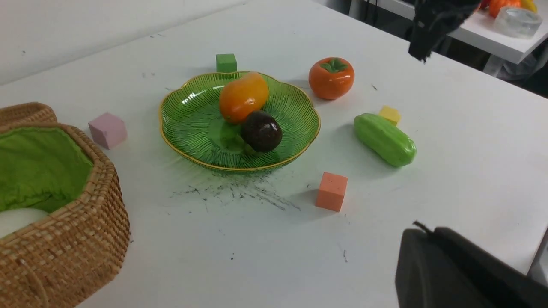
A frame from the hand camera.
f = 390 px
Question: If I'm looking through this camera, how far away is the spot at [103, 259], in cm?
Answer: 39.8 centimetres

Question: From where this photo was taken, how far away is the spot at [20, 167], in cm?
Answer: 43.6 centimetres

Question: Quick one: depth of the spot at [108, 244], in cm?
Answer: 39.6 centimetres

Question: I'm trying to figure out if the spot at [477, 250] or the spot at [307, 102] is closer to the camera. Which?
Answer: The spot at [477, 250]

